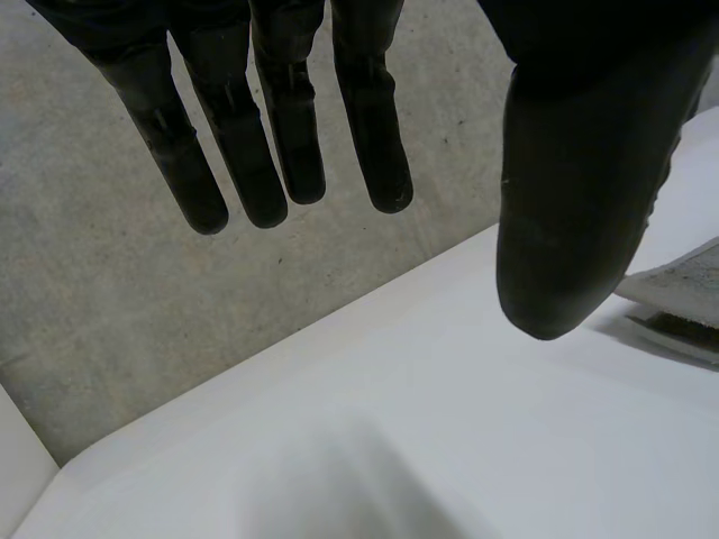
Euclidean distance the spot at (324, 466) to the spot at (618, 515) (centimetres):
19
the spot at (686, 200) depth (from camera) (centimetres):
48
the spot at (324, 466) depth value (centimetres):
31
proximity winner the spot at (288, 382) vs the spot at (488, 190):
spot at (288, 382)
